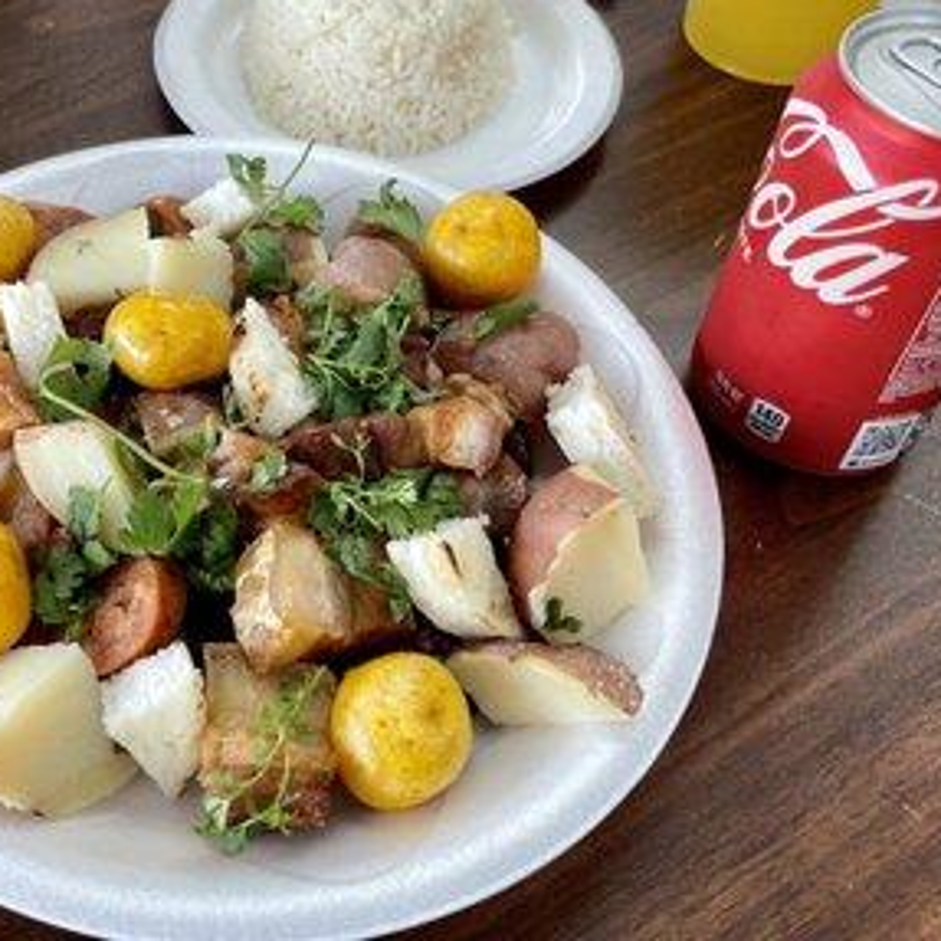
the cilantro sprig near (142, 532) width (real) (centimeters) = 4.6
